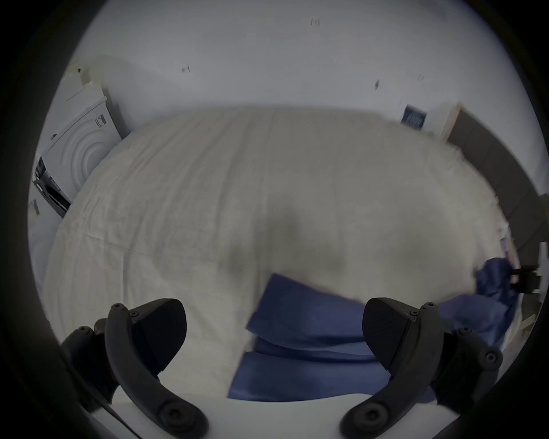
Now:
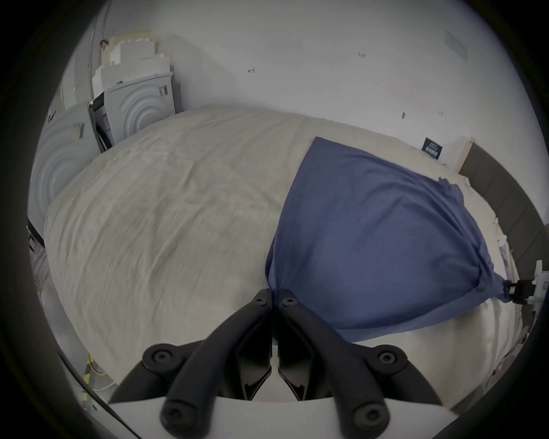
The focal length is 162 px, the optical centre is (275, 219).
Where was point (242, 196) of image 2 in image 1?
hidden
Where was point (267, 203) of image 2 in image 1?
[198, 325]
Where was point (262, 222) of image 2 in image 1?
[199, 351]
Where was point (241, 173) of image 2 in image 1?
[167, 274]
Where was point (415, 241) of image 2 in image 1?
hidden
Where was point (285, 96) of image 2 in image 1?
[230, 88]
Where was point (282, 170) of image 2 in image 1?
[210, 256]
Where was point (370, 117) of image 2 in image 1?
[336, 91]
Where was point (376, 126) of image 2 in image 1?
[345, 101]
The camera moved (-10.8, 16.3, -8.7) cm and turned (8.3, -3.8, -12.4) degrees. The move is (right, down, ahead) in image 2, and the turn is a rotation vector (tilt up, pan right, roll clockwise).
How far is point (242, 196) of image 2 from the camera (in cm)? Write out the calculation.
In image 1: hidden, so can't triangulate
Estimated depth ≈ 25.0 cm
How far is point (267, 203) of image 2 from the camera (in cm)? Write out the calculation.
In image 1: (198, 325)
Lens distortion: too large to triangulate
Estimated depth ≈ 24.2 cm
